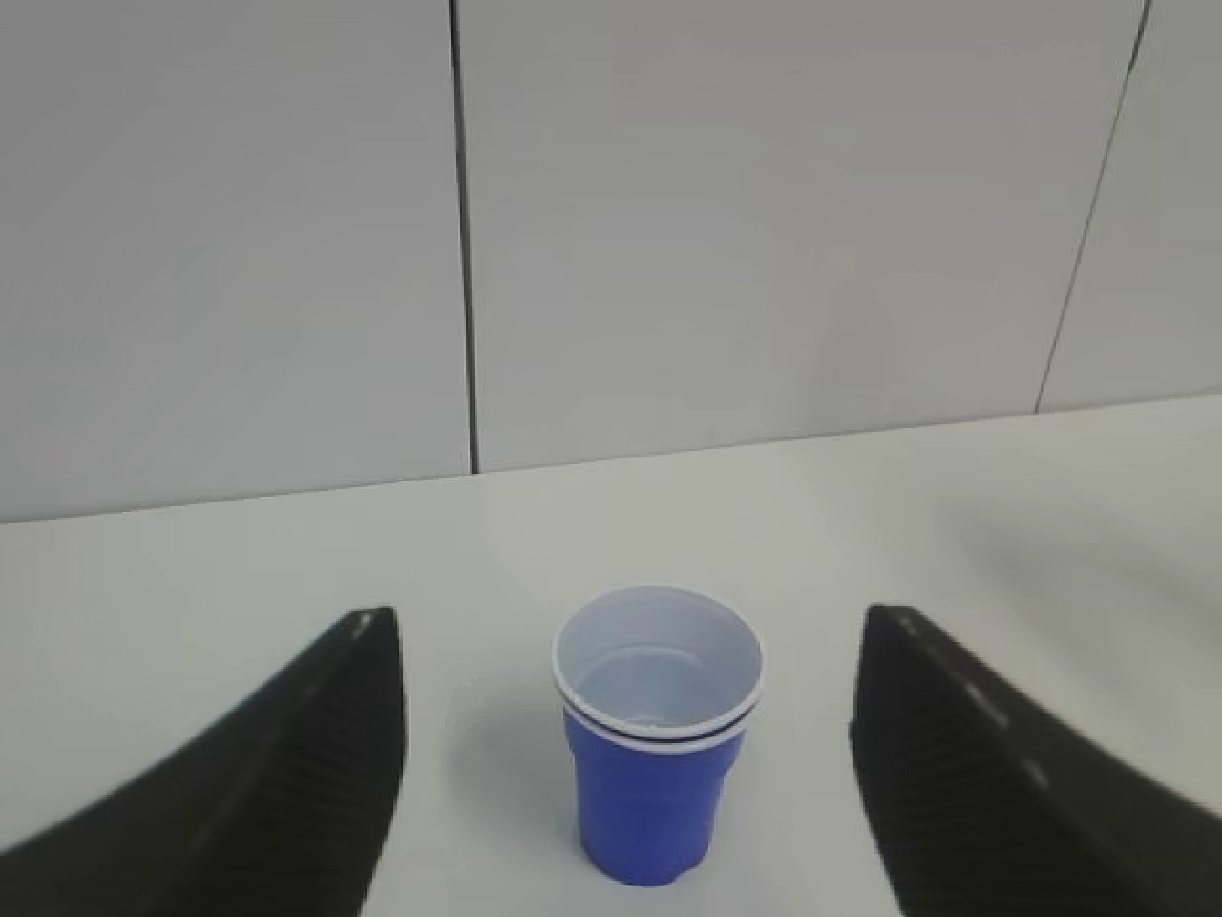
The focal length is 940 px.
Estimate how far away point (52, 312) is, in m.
0.461
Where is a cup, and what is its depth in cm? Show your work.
Pixel: (655, 757)
Opposite edges: (566, 736), (743, 736)
Apparent span = 743 - 566 = 177 px
Actual span ≈ 5.7 cm
Depth = focal length · actual span / apparent span = 940 · 5.7 / 177 = 30.3 cm
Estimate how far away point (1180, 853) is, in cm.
6.9
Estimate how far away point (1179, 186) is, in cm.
61.3
